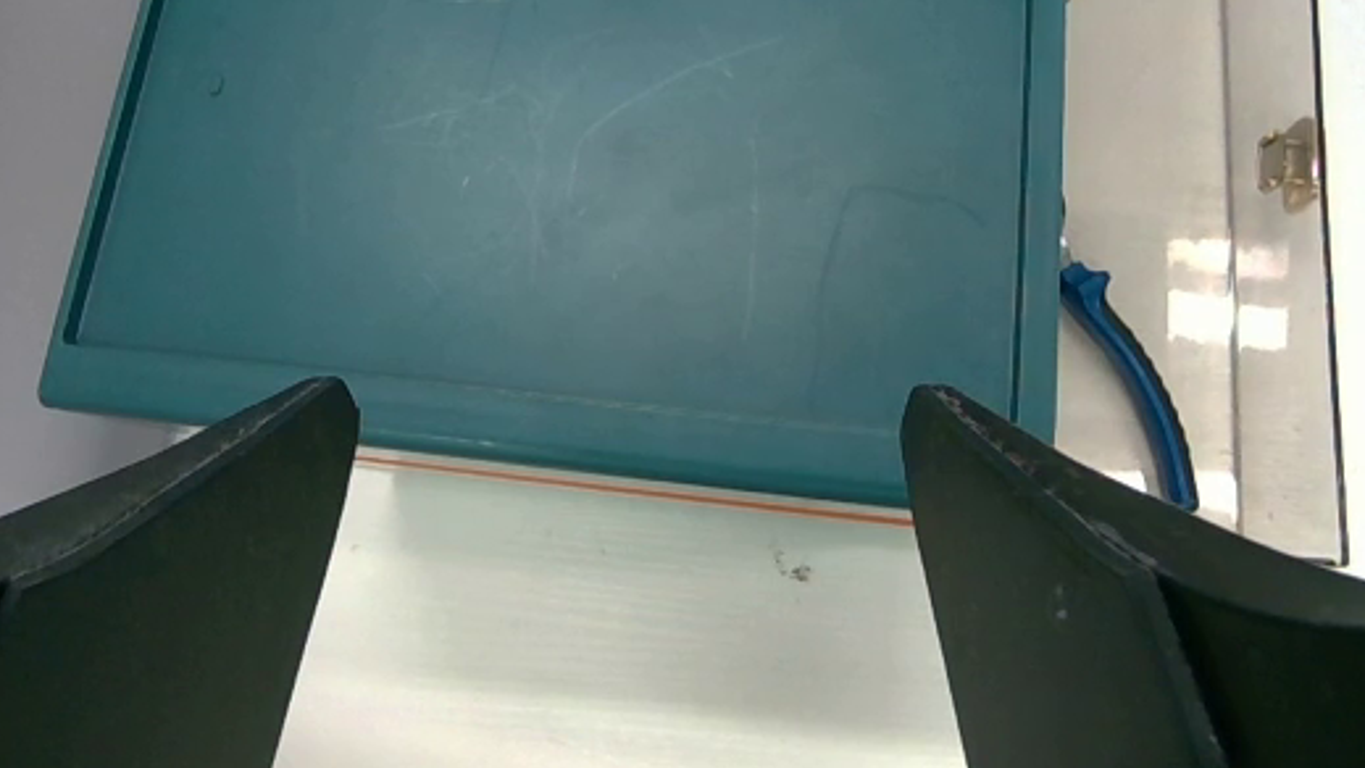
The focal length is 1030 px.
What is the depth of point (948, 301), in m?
0.22
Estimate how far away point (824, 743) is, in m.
0.41
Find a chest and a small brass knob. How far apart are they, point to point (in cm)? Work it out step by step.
Chest: pixel (624, 35), depth: about 24.1 cm
Small brass knob: pixel (1284, 156), depth: about 40.9 cm
Difference across the image: about 25.9 cm
Depth difference = 40.9 - 24.1 = 16.8 cm
Distance = sqrt(difference across the image^2 + depth difference^2) = sqrt(25.9^2 + 16.8^2) = 30.9 cm
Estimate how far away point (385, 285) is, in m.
0.23
